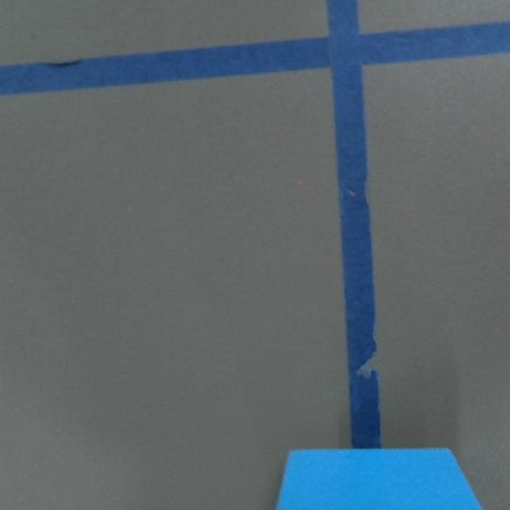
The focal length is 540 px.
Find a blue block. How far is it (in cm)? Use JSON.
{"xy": [359, 504], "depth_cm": 13.0}
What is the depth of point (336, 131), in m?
0.179
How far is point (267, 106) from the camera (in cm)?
18.0
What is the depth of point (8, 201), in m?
0.187
